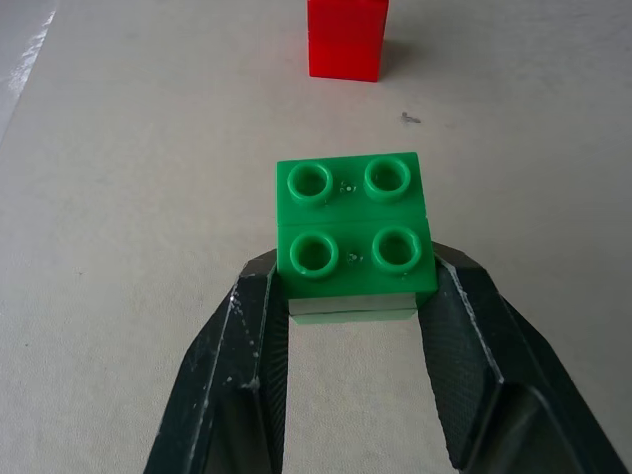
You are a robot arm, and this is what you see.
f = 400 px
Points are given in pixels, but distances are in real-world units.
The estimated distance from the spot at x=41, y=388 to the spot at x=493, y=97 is 201 mm.
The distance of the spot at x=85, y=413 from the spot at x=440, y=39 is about 205 mm.
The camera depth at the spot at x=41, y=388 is 127 mm.
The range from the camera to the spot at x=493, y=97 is 166 mm.
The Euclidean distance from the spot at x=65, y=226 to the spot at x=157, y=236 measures 38 mm.
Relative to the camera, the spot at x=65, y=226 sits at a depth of 150 mm.
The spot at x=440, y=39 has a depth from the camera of 181 mm.
